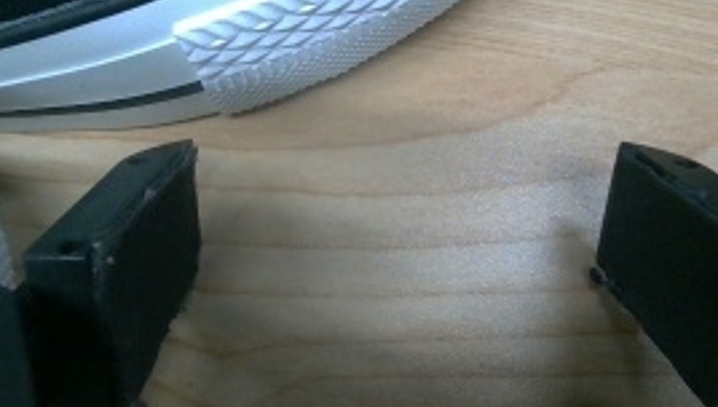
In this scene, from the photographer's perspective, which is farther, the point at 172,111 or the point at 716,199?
the point at 172,111

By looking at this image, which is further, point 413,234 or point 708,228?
point 413,234

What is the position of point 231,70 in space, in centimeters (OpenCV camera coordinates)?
(-2.2, -2.3, 10.0)

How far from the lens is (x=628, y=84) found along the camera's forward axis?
12.4 centimetres

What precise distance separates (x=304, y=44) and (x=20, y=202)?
0.205 feet

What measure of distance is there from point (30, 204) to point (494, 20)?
0.104m

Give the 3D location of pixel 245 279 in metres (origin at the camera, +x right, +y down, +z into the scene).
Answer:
(-0.021, 0.014, 0.106)

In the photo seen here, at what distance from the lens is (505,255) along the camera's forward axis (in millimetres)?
109

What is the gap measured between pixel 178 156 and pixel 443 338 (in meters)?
0.054

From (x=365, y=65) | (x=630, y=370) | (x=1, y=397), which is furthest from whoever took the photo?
(x=365, y=65)

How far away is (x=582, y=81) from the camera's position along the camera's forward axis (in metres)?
0.124

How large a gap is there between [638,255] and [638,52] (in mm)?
64

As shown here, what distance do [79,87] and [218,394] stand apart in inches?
2.25

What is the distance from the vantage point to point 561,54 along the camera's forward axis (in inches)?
4.97

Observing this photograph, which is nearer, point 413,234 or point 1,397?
point 1,397

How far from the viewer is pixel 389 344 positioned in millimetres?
102

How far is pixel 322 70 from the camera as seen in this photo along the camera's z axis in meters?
0.111

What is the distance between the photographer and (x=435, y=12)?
11.3 cm

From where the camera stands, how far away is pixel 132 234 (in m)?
0.067

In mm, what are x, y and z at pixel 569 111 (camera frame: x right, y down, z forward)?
(44, -19, 121)

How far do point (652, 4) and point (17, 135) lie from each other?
14.2cm

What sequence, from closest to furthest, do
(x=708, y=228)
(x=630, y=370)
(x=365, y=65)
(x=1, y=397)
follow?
1. (x=1, y=397)
2. (x=708, y=228)
3. (x=630, y=370)
4. (x=365, y=65)

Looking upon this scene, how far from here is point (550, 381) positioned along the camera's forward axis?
0.101 m
